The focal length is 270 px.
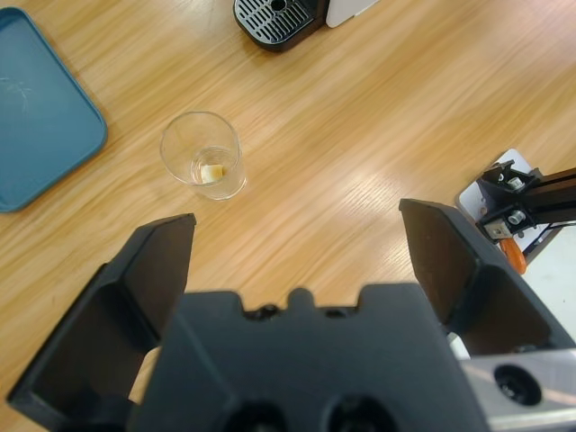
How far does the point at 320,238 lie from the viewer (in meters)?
0.334

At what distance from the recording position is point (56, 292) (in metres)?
0.306

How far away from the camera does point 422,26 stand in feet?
1.182

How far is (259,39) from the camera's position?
1.040 feet

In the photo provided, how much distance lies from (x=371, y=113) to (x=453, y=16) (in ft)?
0.629

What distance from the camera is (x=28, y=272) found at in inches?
12.02

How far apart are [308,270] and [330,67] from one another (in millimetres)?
265

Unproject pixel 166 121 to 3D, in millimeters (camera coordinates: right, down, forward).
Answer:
(-156, -138, 328)

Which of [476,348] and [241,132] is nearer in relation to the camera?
[476,348]

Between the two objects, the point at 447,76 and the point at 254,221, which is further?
the point at 447,76

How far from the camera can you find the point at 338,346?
0.047 meters

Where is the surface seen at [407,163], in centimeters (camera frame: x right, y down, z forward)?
(14.7, -9.1, 34.7)

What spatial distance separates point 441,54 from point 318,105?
0.188 meters

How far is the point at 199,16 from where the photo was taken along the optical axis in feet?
1.110

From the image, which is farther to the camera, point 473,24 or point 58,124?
point 473,24

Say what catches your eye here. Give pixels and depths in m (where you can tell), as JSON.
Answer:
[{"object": "blue tray", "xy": [36, 108], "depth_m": 0.316}, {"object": "upright clear glass", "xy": [202, 155]}]

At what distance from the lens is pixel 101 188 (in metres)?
0.317

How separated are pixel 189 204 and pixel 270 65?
206 millimetres
